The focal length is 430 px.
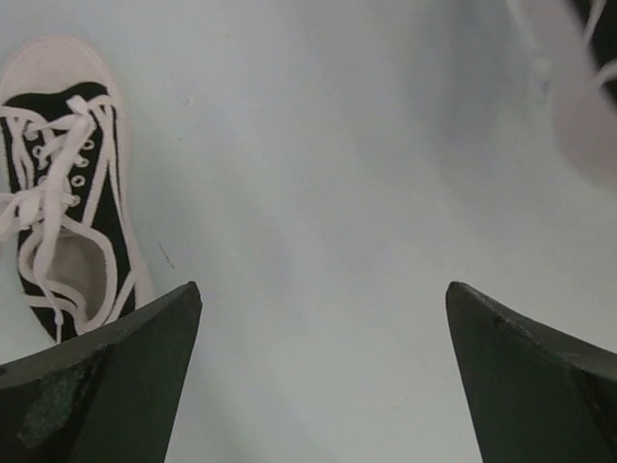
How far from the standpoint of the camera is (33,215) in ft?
0.898

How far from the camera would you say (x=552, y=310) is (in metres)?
0.413

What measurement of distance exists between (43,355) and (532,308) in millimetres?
428

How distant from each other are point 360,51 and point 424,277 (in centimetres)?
22.0

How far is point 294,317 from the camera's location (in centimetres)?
37.7

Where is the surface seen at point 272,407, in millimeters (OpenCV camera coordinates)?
(-31, 154, 369)

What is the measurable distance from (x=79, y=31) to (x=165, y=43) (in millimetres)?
69

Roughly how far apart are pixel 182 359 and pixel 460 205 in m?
0.334

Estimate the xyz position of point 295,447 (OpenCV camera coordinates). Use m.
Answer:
(-0.011, 0.189, 0.369)

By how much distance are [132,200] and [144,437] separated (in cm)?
29.0

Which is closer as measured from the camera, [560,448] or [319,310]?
[560,448]

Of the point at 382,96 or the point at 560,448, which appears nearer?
the point at 560,448

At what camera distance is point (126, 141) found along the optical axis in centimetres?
34.7

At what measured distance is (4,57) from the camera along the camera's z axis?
1.165 ft

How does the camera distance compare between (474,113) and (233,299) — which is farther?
(474,113)

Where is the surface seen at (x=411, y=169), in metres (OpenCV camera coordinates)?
(0.097, -0.058, 0.400)

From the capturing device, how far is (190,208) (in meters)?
0.370

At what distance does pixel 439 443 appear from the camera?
387 mm

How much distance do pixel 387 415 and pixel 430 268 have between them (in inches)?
5.57

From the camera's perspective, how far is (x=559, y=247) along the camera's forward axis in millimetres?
418

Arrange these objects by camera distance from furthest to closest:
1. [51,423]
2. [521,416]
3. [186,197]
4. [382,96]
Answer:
[382,96], [186,197], [521,416], [51,423]

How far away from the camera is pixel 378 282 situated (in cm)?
38.9

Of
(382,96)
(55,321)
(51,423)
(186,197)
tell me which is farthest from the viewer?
(382,96)
